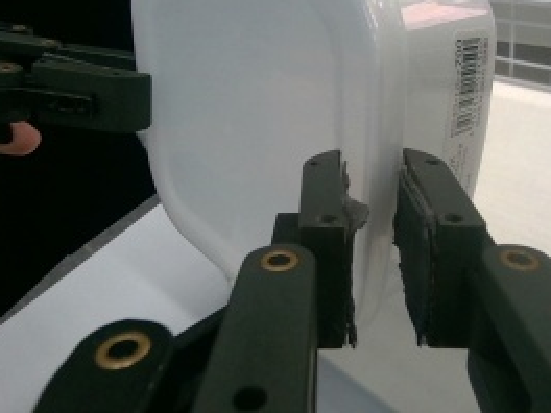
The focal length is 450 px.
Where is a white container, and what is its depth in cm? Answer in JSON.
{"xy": [293, 40], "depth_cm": 12.7}
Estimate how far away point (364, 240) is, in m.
0.114
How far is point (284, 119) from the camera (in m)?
0.145
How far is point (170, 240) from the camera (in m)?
0.531
